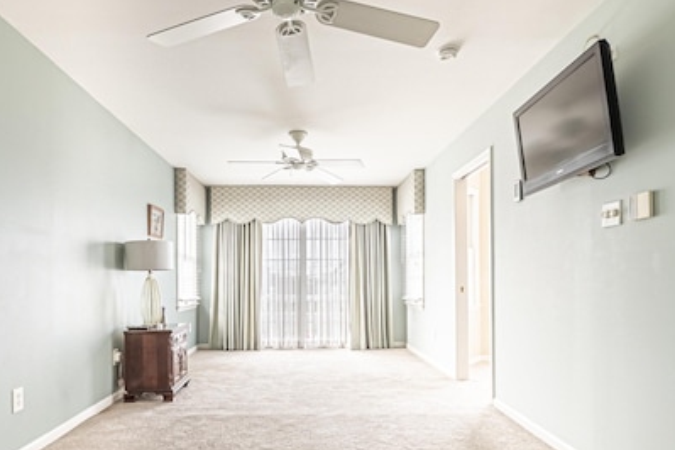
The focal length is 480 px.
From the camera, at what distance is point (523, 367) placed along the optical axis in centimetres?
337

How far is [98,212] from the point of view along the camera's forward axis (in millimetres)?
3777

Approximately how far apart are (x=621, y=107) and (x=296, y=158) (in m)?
3.26

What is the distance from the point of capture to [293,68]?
2.68 metres

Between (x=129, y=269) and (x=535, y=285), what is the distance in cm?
316

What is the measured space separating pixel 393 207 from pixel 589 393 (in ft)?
16.4

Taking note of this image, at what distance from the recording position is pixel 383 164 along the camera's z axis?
19.9 ft

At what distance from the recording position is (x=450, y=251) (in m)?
5.16

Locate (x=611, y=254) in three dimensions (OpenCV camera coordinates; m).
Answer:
(1.34, 0.16, 2.44)

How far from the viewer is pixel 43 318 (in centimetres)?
287

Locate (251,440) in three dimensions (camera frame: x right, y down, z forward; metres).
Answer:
(-0.56, 1.38, 2.94)

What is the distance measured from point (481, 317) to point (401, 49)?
4689mm

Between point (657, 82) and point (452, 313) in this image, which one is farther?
point (452, 313)

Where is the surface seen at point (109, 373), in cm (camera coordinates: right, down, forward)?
(-189, 123, 380)

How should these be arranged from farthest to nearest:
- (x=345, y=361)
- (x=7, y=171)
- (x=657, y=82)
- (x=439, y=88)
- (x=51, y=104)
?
(x=345, y=361) → (x=439, y=88) → (x=51, y=104) → (x=7, y=171) → (x=657, y=82)

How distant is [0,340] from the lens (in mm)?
2453

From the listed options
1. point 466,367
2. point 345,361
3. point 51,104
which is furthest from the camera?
point 345,361

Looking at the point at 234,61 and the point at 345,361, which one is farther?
the point at 345,361

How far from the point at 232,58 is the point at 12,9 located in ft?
3.85

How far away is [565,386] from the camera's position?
2786 mm

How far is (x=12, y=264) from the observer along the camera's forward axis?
103 inches

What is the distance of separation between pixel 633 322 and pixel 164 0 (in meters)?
2.73

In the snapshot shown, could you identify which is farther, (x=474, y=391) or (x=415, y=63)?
(x=474, y=391)
